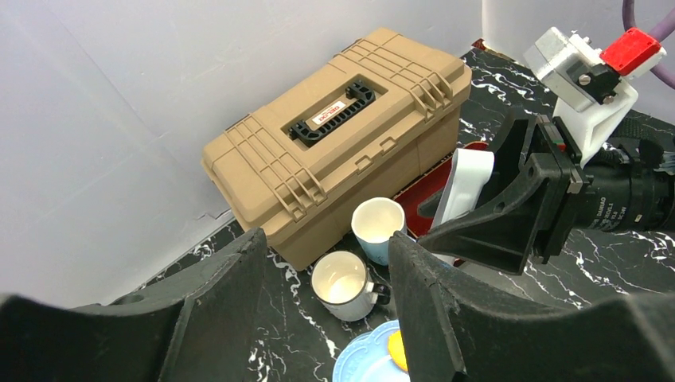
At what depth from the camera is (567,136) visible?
8.76 inches

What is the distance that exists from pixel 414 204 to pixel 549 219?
0.433 meters

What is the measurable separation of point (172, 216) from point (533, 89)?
821mm

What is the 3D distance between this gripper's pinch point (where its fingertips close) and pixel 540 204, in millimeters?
150

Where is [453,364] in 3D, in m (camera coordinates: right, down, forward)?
(0.025, 0.035, 0.070)

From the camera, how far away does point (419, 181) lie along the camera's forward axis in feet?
2.214

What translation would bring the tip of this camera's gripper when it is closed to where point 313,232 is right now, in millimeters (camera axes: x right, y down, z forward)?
(-28, 46, 425)

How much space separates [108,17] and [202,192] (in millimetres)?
346

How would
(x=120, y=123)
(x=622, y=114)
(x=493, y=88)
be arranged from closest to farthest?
(x=622, y=114) → (x=120, y=123) → (x=493, y=88)

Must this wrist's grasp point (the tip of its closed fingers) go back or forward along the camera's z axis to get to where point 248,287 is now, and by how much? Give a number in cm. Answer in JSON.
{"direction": "back", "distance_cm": 3.0}

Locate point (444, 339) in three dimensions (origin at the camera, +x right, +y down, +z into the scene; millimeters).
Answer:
(25, 32, 76)

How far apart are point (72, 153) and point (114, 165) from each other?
6.2 centimetres

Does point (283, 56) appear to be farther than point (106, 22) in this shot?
Yes

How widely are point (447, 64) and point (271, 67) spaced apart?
322mm

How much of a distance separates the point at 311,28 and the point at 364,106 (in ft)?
0.765

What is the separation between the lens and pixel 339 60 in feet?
2.064

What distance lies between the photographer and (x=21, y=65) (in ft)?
1.499

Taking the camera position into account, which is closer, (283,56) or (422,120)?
(422,120)

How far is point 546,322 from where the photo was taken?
43 millimetres

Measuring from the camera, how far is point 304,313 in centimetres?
59.4

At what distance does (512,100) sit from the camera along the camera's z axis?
2.443 feet

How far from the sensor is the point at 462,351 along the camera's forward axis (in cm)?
6.6

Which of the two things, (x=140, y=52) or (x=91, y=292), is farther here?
(x=91, y=292)

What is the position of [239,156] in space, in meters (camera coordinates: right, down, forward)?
(-0.145, -0.060, 0.548)

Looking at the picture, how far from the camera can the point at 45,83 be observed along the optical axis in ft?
1.578

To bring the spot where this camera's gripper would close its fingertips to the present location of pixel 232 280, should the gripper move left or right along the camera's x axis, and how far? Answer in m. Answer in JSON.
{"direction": "left", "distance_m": 0.026}

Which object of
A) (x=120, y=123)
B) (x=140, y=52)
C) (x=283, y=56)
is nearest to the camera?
(x=140, y=52)
